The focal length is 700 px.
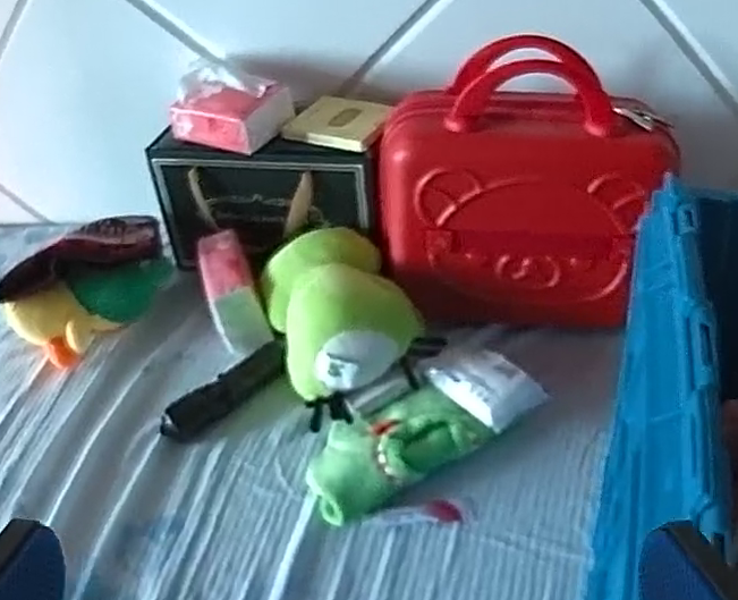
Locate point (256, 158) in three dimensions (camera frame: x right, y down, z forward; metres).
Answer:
(-0.123, -0.157, 0.756)

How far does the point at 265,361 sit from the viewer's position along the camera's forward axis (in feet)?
2.386

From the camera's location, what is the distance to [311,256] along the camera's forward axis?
2.371ft

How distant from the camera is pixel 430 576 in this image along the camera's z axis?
21.47 inches

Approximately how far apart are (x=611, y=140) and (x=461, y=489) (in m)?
0.351

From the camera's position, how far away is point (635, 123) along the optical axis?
2.059 ft

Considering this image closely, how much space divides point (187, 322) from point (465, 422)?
367 millimetres

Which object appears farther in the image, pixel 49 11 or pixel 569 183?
pixel 49 11

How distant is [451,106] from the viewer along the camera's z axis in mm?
669

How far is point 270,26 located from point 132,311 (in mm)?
377

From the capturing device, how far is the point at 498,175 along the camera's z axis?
2.091ft

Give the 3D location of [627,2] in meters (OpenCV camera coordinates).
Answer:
(0.294, -0.338, 0.705)

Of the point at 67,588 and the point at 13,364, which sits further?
the point at 13,364

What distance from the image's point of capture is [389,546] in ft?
1.875

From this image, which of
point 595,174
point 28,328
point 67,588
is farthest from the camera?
point 28,328

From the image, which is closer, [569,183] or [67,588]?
[67,588]

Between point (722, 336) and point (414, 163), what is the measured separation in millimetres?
323

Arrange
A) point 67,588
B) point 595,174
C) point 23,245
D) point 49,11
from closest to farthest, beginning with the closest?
point 67,588 → point 595,174 → point 49,11 → point 23,245

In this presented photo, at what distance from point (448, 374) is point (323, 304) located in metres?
0.136

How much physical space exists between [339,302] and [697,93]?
506 millimetres

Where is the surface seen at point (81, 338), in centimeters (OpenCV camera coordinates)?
(-32.6, 4.2, 74.4)

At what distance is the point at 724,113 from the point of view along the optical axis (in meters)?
0.762

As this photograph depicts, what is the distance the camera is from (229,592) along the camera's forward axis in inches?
21.44
